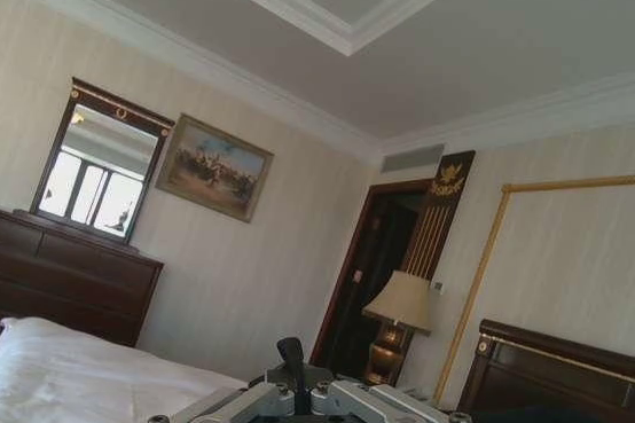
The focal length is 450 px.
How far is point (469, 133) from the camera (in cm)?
307.9
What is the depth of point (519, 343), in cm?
219.4
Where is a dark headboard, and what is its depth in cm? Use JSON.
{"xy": [561, 371], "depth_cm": 200.2}
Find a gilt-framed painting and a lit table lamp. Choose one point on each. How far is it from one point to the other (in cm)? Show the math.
Gilt-framed painting: at (213, 166), depth: about 354.4 cm
Lit table lamp: at (397, 307), depth: about 264.9 cm
Gap in the image plane: about 157.6 cm
Depth gap = 354.4 - 264.9 = 89.5 cm
Total distance = sqrt(gap in the image plane^2 + depth gap^2) = sqrt(157.6^2 + 89.5^2) = 181.2 cm
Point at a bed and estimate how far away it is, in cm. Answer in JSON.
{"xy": [40, 417], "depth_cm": 88.0}
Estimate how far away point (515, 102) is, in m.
2.717
